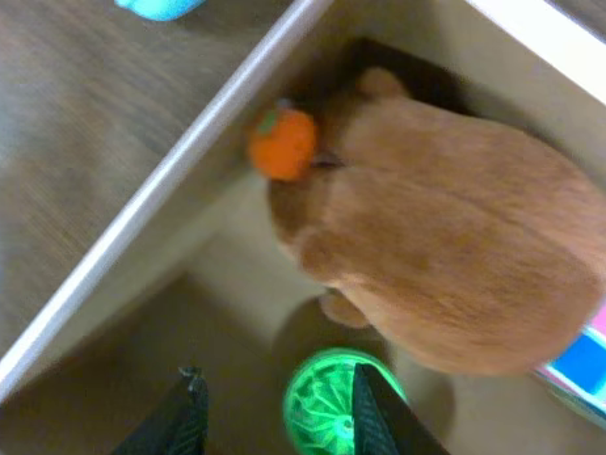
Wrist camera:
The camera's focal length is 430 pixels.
1. Relative to the small orange fruit at 285,137, is the brown plush toy up or down in the image?
Down
2. Looking at the gripper camera image, is the small orange fruit at 285,137 narrower than 0.36 inches?
No
3. Imagine someone sliding the brown plush toy over to the small orange fruit at 285,137. Right or left, in the image?
Left
